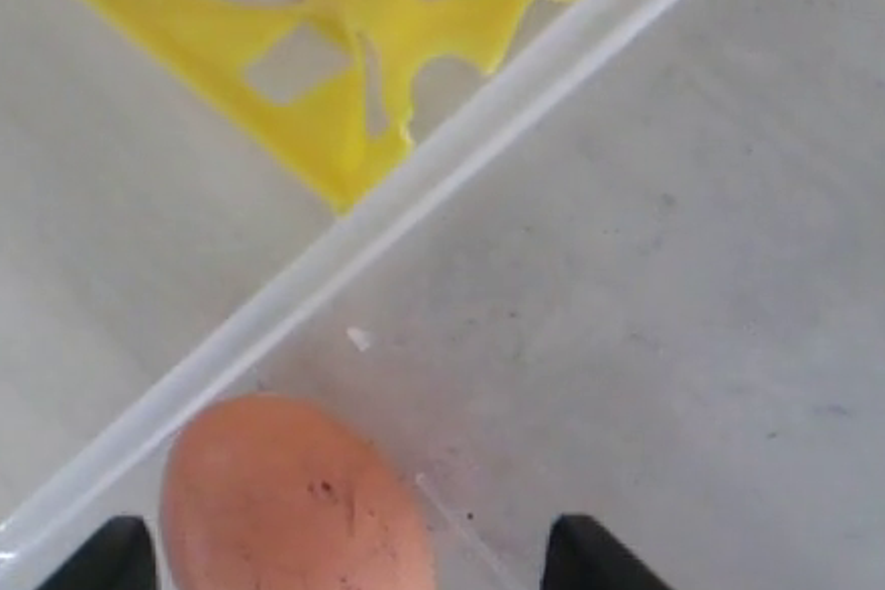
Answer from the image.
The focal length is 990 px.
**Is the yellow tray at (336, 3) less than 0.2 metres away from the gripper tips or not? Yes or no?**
yes

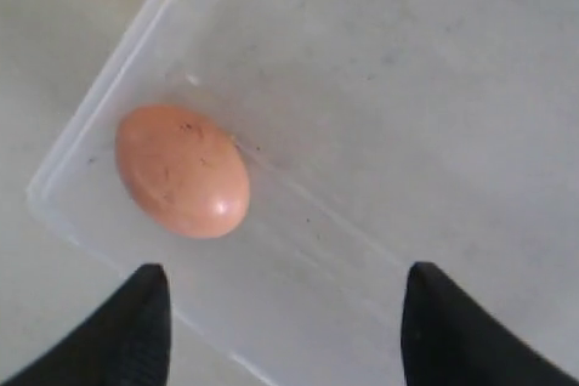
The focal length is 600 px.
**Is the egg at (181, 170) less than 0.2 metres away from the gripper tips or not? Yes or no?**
yes

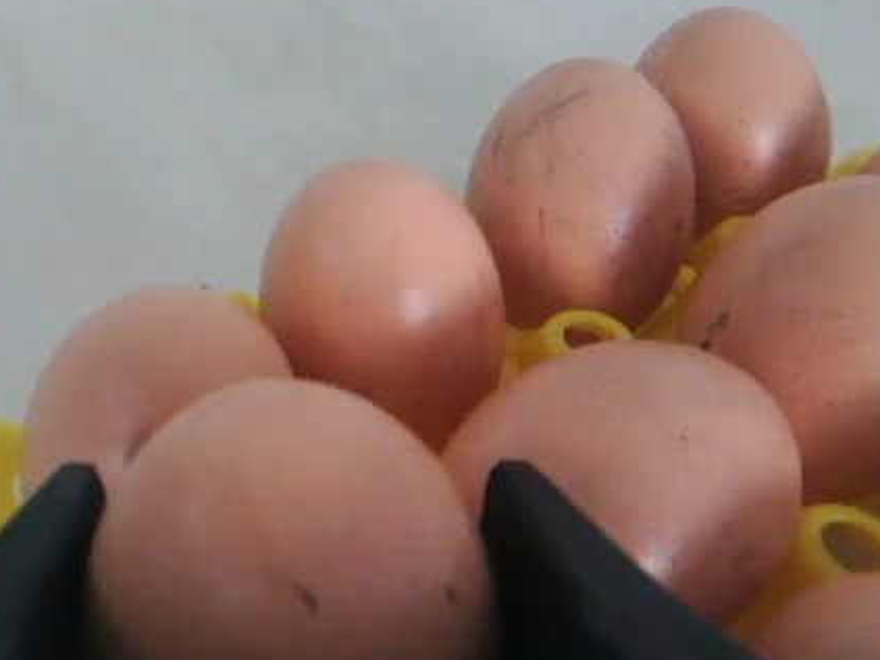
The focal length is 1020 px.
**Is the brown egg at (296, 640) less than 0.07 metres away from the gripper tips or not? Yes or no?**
yes

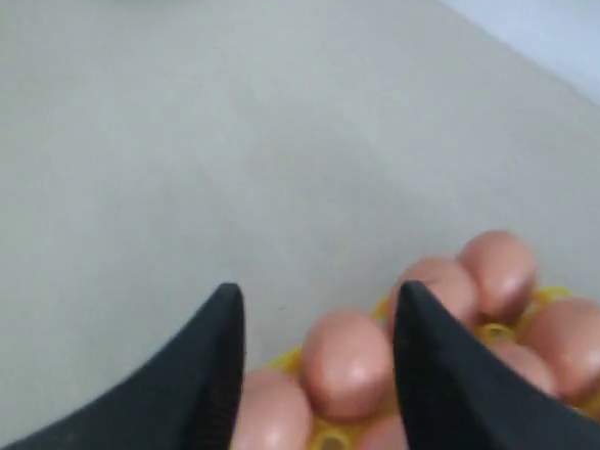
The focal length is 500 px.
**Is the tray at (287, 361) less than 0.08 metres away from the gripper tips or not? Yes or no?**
no

